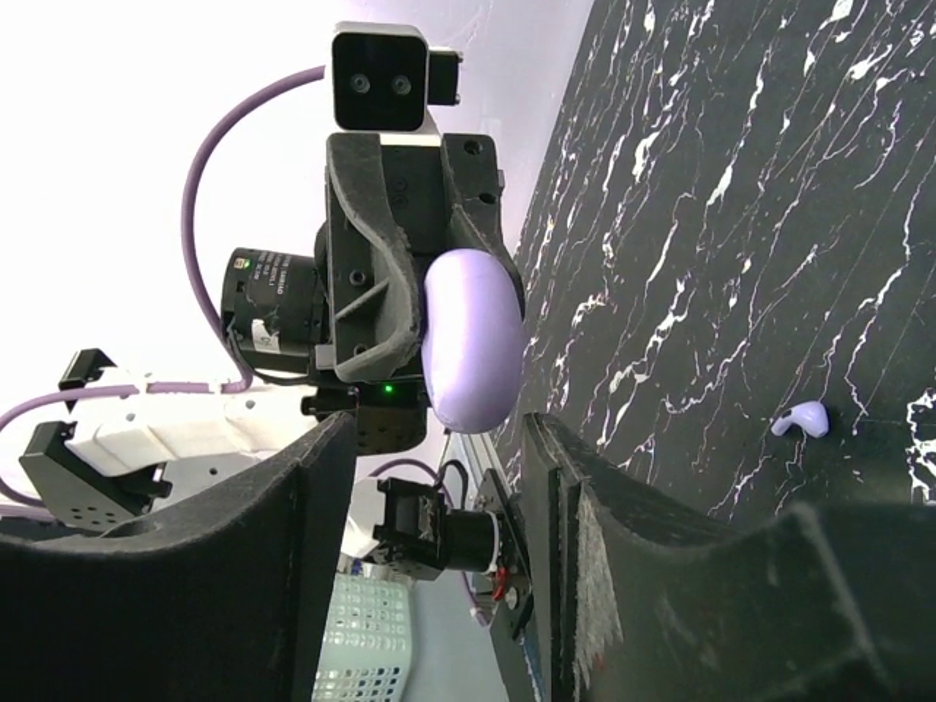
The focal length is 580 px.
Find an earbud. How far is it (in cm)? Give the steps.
Position in the image: (808, 416)
Endpoints: (778, 419), (828, 419)
Size in pixels = 828 - 778 = 50 px
Real size ~ 2.4 cm
Depth = focal length * real size / size in pixels = 580 * 2.4 / 50 = 27.8 cm
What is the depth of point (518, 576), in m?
0.549
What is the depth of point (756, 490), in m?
0.297
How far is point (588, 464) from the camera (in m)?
0.103
